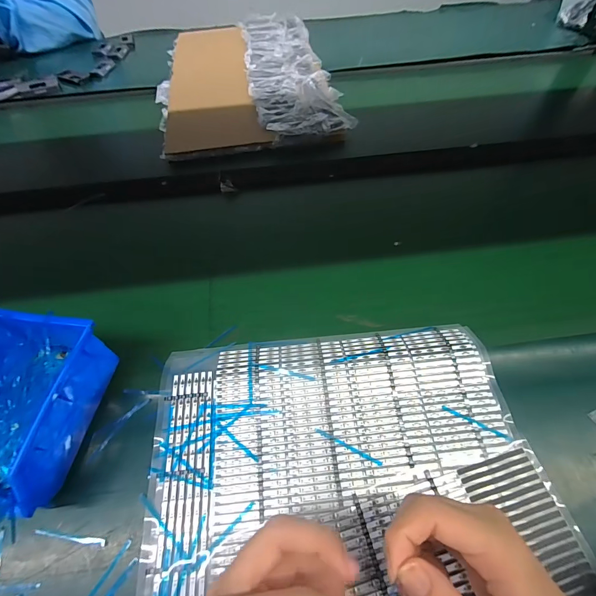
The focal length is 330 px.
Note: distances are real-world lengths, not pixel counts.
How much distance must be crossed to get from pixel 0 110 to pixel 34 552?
831 mm

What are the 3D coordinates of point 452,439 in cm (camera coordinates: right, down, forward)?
(13.4, 12.3, 28.1)

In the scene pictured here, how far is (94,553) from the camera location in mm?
251

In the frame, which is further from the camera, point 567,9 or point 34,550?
point 567,9

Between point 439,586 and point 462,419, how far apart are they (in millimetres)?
146

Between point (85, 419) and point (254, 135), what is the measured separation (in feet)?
1.557

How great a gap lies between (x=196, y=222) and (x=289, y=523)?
1.452ft

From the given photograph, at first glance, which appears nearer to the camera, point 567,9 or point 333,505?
point 333,505

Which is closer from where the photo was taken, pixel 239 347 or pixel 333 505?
pixel 333 505

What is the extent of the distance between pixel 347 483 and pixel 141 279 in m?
0.359

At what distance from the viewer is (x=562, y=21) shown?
0.766 meters

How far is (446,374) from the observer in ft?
1.011

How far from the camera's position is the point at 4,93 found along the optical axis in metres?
0.671

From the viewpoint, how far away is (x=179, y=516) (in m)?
0.259

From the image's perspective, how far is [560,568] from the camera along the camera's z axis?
23.5cm

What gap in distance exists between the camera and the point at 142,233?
0.456m

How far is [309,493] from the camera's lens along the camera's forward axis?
26.5 centimetres

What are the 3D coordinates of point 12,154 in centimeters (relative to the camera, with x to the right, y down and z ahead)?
(-70.5, -35.4, 81.7)

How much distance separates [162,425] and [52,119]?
80.2cm

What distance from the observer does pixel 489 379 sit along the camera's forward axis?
30.6cm

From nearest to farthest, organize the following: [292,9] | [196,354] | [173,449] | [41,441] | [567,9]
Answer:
[41,441], [173,449], [196,354], [567,9], [292,9]

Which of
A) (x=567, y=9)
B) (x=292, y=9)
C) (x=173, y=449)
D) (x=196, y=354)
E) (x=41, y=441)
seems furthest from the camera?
(x=292, y=9)

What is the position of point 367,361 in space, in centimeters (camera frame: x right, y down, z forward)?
(6.7, 6.1, 31.4)
